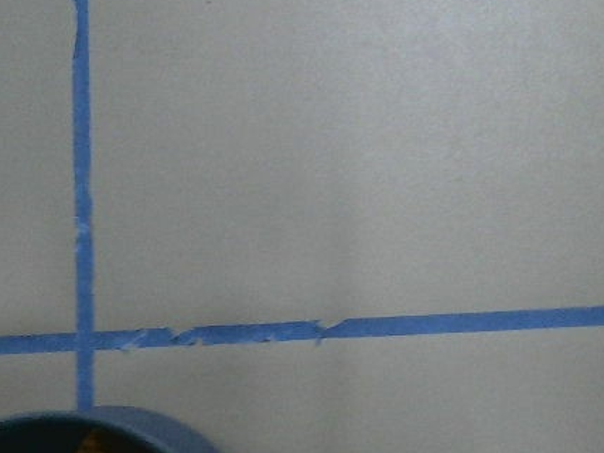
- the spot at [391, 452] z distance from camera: 33.5 centimetres
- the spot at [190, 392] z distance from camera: 34.3 centimetres
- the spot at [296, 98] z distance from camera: 36.7 centimetres
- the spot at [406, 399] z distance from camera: 33.9 centimetres
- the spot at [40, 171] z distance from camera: 36.6 centimetres
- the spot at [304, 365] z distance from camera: 34.3 centimetres
